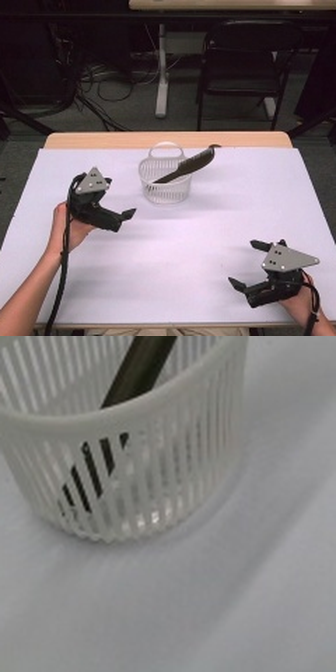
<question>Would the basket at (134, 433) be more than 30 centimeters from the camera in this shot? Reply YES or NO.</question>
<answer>NO</answer>
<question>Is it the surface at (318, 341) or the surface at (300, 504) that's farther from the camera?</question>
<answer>the surface at (318, 341)</answer>
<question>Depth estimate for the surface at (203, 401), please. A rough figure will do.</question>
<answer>20 centimeters</answer>
